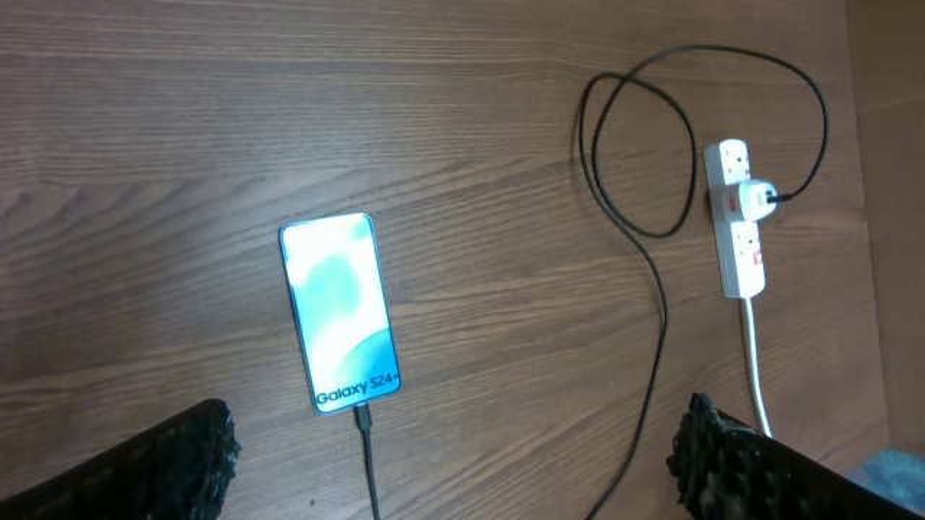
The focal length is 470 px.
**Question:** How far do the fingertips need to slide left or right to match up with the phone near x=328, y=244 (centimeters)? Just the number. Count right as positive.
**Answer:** -11

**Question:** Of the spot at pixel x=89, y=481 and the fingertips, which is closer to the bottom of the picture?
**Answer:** the spot at pixel x=89, y=481

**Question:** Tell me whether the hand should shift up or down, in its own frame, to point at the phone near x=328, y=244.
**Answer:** down

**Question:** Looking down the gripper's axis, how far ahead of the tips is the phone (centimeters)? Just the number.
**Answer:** 28

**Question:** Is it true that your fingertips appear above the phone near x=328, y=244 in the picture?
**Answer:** no

